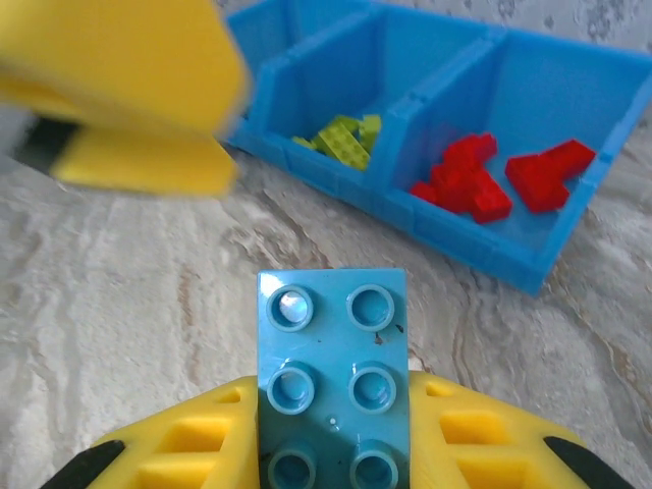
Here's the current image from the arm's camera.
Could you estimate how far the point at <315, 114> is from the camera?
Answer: Approx. 46.4 cm.
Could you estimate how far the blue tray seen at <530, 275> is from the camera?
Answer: Approx. 29.2 cm.
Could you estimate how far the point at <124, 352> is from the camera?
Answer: Approx. 32.6 cm.
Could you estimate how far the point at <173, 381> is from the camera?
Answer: Approx. 30.7 cm.
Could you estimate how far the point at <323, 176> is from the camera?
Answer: Approx. 38.8 cm.
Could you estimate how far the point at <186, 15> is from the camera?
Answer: Approx. 6.1 cm.
